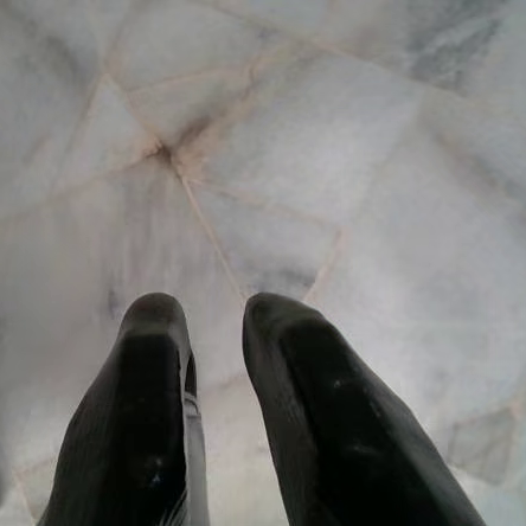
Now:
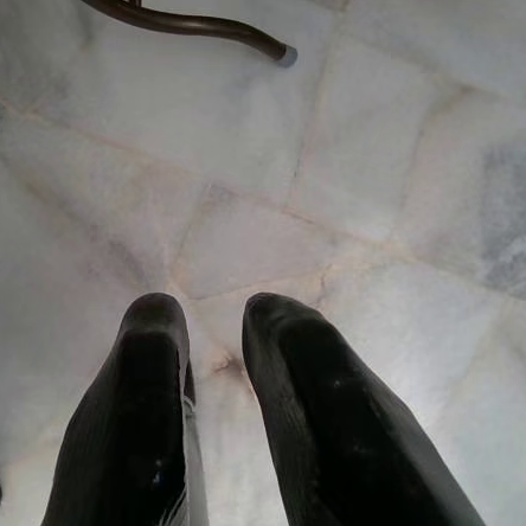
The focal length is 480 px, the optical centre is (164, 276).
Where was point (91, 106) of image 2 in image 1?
out of view
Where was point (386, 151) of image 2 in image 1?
out of view
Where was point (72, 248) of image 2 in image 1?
[11, 43]
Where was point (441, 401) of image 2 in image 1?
[364, 185]
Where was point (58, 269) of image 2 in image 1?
out of view
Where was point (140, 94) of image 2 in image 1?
out of view
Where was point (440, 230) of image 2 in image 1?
[367, 24]
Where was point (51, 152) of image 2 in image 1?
out of view
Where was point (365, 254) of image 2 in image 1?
[293, 46]
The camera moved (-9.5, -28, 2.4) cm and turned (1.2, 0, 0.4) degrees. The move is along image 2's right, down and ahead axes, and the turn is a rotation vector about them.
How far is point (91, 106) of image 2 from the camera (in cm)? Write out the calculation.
Match in image 1: out of view, so can't triangulate
Depth ≈ 68.6 cm
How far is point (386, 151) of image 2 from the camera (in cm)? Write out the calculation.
Match in image 1: out of view, so can't triangulate
Depth ≈ 66.6 cm
